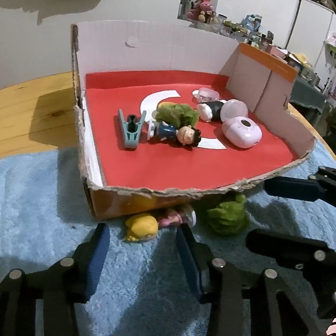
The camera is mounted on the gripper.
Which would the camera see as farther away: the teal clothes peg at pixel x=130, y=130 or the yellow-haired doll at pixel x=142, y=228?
I think the teal clothes peg.
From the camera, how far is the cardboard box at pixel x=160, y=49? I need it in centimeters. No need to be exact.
I'd say 23 cm.
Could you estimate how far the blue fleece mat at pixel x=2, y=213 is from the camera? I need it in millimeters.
Close to 99 mm.
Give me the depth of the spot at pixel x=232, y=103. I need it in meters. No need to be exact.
0.22 m.
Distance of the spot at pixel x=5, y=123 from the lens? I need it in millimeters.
That's 175 mm.
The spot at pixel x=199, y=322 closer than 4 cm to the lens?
No
